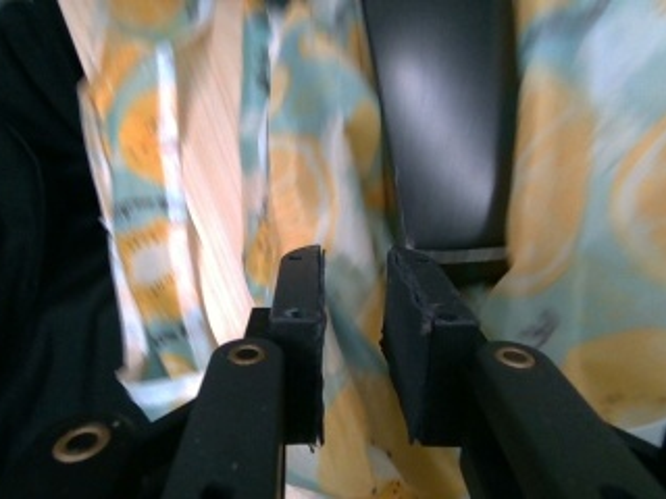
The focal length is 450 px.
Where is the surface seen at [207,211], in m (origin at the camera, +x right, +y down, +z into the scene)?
(-0.052, -0.016, 0.184)

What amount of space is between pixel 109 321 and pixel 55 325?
0.092 feet

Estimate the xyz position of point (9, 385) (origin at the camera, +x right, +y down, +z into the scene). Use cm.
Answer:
(-15.6, 6.6, 20.8)

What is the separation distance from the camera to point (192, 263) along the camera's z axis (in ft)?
0.58

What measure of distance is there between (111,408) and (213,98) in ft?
0.51

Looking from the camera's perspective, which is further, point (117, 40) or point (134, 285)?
point (117, 40)

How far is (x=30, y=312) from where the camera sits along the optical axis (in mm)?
226

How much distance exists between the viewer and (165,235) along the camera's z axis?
18.0 centimetres

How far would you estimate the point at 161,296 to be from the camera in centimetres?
17.2

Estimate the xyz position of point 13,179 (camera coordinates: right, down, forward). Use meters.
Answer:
(-0.182, -0.040, 0.247)

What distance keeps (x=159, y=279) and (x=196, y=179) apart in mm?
45

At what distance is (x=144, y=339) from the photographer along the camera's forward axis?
16.6cm

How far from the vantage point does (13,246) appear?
0.23m

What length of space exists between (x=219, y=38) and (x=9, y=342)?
183mm

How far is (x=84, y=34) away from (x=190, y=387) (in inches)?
7.03

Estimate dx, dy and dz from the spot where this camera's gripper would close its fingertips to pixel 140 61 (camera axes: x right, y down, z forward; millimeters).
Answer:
(-96, -98, 101)

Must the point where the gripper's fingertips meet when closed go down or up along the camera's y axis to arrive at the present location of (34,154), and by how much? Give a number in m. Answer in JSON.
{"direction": "up", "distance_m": 0.063}

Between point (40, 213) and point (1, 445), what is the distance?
0.12m

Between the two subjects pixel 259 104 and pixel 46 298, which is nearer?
pixel 259 104

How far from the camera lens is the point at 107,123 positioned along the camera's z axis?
0.20m

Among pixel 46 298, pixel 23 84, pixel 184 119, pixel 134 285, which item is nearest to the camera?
pixel 134 285

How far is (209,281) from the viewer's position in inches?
6.78

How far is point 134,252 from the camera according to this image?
0.586ft

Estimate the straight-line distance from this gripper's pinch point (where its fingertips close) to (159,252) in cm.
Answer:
9.8

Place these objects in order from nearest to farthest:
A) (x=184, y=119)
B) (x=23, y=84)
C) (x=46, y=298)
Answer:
(x=184, y=119) → (x=46, y=298) → (x=23, y=84)

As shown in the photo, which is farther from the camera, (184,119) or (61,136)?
(61,136)
